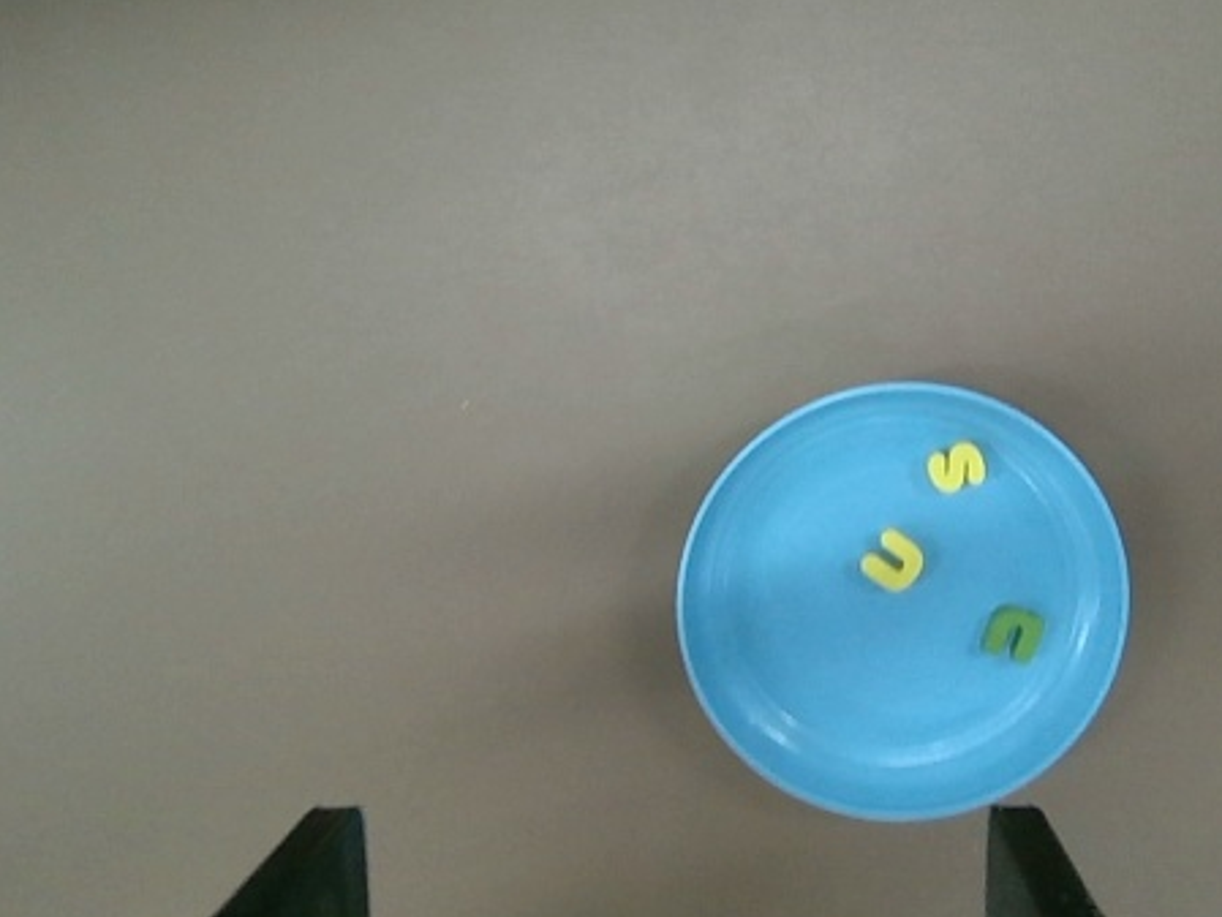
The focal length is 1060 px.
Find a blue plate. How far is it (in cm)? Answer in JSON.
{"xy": [910, 689], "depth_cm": 48.2}
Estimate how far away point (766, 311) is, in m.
0.467
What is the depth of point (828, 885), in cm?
50.3
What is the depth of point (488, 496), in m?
0.480
